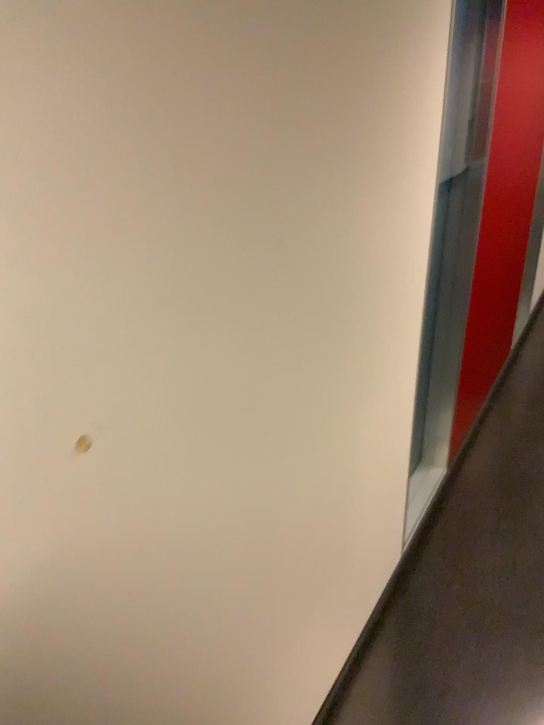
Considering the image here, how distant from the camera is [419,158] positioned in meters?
1.17

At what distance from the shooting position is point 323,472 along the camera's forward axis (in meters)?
1.06

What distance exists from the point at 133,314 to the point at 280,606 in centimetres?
67

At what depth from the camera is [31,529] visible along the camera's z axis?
19.6 inches

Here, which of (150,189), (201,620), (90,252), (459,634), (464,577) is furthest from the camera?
(464,577)

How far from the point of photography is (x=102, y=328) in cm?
52

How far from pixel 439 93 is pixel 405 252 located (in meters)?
0.31

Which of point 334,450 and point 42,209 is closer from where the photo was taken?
point 42,209

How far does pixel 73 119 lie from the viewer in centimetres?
45

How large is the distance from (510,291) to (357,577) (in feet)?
4.56

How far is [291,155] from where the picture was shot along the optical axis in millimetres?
741

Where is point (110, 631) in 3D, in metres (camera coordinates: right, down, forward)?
(-0.16, 0.28, 0.62)

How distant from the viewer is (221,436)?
0.73 m

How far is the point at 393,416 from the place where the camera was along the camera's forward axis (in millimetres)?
1395

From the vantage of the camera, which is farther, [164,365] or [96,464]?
[164,365]

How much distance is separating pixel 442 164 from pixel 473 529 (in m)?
1.14

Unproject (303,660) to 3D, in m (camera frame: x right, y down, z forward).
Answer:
(0.06, 0.59, 1.17)

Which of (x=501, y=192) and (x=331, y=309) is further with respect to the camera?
(x=501, y=192)

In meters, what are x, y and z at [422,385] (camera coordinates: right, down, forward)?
(0.43, 0.09, 1.74)

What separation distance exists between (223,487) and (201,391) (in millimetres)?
156

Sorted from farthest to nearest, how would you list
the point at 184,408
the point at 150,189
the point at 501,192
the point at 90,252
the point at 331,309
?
the point at 501,192, the point at 331,309, the point at 184,408, the point at 150,189, the point at 90,252

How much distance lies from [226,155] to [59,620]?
0.47m

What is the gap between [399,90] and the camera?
1.01m
